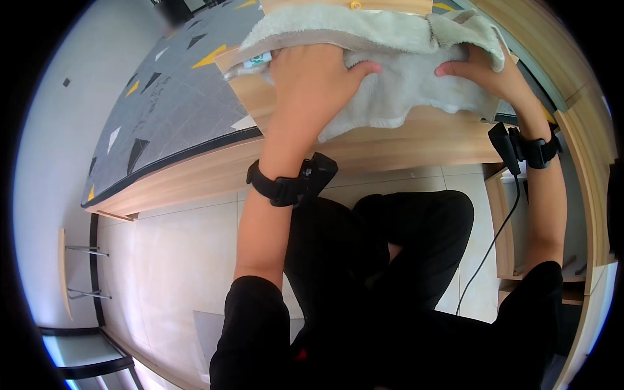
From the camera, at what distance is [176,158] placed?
0.329 metres

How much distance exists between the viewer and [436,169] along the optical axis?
64.0 centimetres

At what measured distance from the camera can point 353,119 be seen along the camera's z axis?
10.70 inches

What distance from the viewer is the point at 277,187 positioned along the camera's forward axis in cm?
20.1

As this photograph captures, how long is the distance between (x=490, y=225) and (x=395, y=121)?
0.680m

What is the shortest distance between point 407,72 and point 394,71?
0.015 metres

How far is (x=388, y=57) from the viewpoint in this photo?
0.161m

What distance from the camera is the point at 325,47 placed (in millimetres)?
126

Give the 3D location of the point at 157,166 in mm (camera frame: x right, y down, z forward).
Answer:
(-356, -96, 327)

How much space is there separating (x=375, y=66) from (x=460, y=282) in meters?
0.713

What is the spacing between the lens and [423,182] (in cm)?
62.7

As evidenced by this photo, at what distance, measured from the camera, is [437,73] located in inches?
6.79

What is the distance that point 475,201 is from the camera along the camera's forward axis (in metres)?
0.584

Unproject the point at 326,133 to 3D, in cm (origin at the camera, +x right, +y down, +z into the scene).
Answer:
(1.2, -11.7, 29.6)

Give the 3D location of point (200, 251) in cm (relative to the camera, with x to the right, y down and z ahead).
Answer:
(-51.0, 18.2, 73.8)
